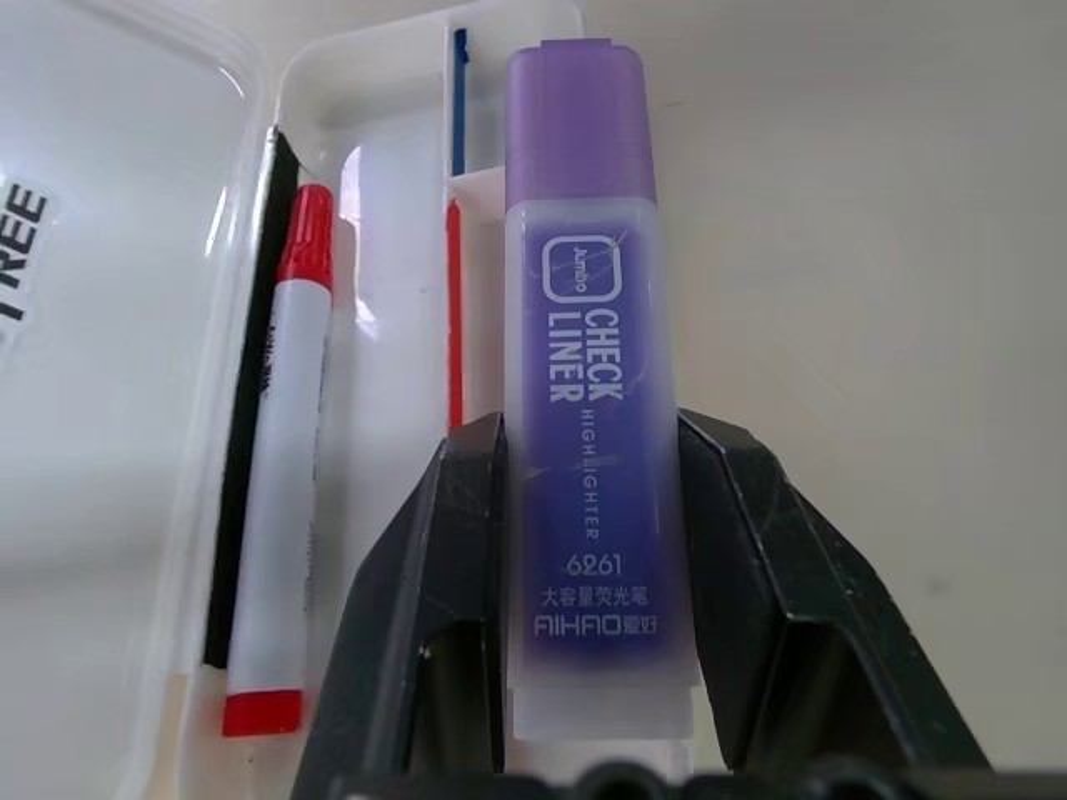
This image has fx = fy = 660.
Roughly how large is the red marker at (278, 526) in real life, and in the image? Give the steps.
Physical size ≈ 12.6 cm
Edge pixels: (260, 734), (310, 186)
Apparent size = sqrt((310 - 260)^2 + (734 - 186)^2) = 550 px
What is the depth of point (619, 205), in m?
0.103
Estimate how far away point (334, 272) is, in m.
0.166
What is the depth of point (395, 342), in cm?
15.5
